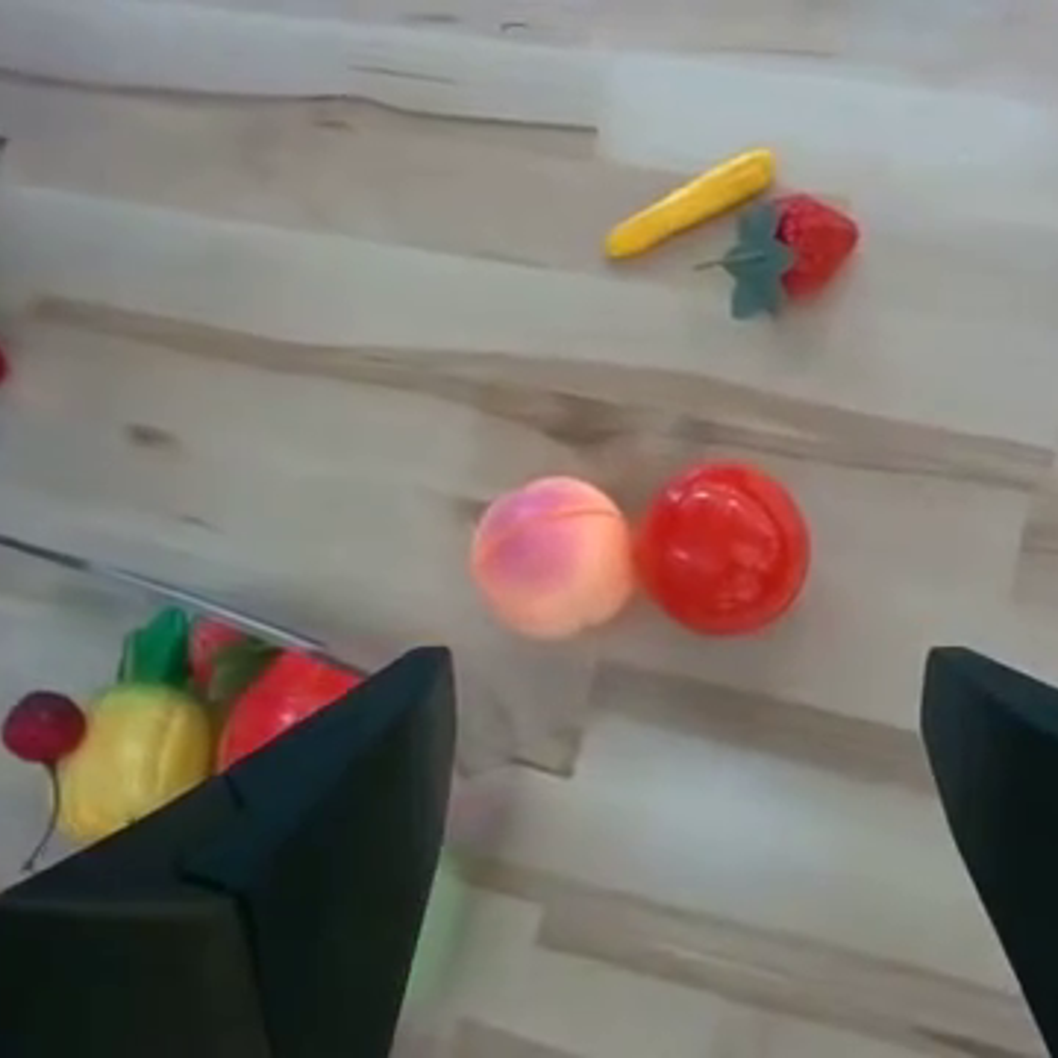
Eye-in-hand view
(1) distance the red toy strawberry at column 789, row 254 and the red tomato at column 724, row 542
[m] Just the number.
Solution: 0.096
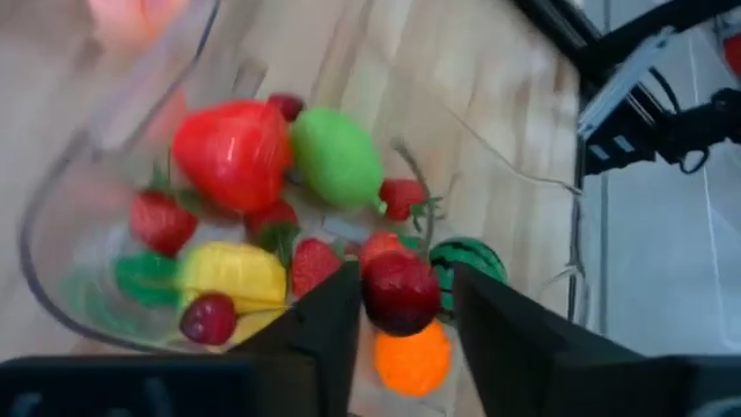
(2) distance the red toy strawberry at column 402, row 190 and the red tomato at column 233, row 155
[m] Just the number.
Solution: 0.119
